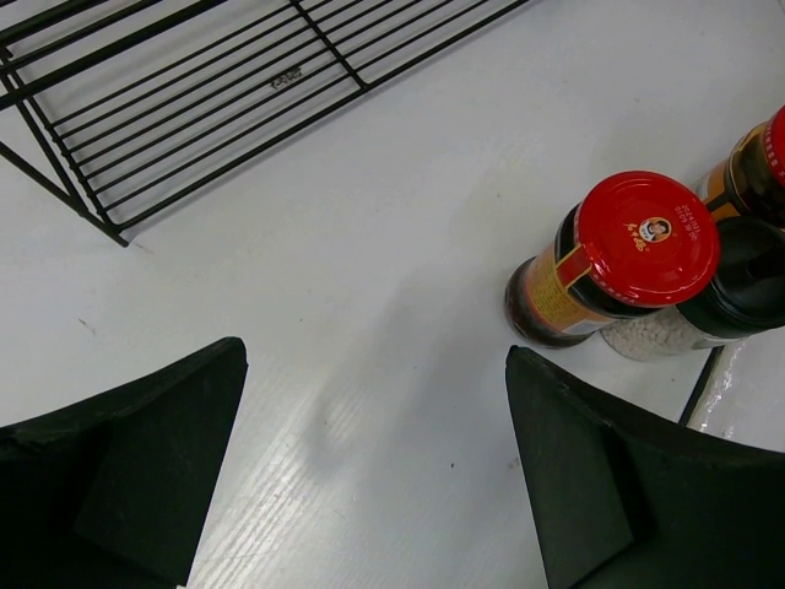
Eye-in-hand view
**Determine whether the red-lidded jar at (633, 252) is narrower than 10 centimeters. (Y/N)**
Y

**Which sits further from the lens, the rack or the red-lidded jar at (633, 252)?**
the rack

